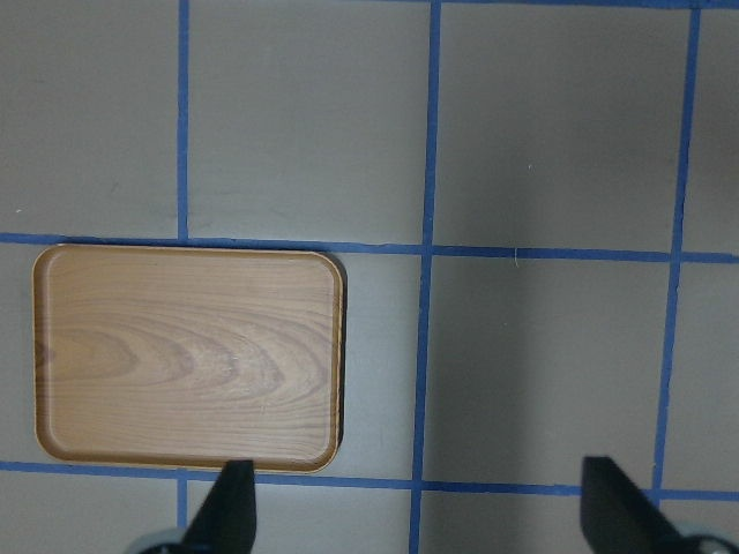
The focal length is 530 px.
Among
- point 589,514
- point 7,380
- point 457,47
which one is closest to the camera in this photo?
point 589,514

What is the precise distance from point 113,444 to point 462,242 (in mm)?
412

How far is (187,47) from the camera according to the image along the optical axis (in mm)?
518

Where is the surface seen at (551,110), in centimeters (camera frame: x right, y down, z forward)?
(16.9, -15.9, 51.2)

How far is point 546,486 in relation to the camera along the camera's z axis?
1.775ft

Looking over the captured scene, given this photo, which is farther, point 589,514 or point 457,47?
point 457,47

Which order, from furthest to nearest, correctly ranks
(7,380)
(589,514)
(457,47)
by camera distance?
(7,380) > (457,47) > (589,514)

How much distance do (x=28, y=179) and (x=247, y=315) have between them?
0.848 feet

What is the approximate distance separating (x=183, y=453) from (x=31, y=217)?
11.14 inches

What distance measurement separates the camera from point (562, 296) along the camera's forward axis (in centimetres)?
52.5

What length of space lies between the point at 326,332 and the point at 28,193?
1.083 ft

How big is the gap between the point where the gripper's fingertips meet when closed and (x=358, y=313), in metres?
0.374

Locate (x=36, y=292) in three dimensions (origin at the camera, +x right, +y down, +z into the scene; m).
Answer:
(-0.342, 0.017, 0.538)

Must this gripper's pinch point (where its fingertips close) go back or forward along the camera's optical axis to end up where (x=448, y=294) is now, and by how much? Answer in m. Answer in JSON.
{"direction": "forward", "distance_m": 0.368}

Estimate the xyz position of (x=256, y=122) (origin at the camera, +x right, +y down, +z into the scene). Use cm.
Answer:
(-11.5, -15.0, 52.2)

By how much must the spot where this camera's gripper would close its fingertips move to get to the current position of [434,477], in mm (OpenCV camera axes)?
(49, 147, 383)

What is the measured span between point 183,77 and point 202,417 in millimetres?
339

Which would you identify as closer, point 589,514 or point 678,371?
point 589,514

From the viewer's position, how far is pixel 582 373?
0.530 m

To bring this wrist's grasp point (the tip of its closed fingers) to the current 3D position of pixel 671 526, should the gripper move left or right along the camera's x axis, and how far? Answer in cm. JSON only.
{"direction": "right", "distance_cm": 5.2}

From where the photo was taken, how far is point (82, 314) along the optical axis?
54.0 cm

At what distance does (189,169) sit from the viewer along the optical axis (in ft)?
1.730

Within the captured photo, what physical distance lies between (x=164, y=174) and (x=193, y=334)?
0.529ft

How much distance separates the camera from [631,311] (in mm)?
524

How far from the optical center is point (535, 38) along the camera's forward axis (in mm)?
507

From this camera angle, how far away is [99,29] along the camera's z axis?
0.518 metres
